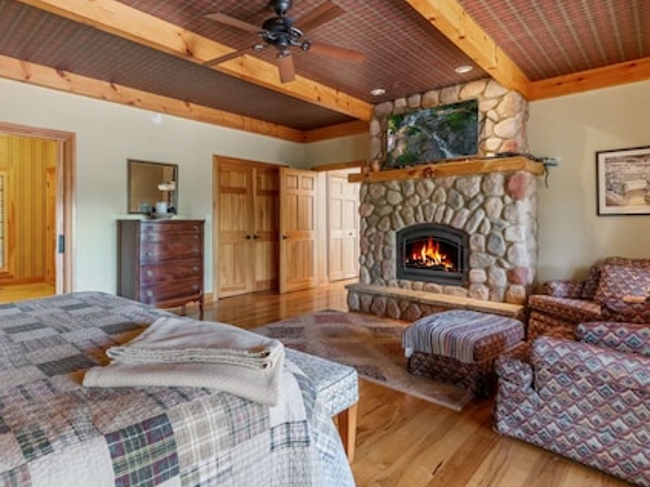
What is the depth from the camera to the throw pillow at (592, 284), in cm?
394.5
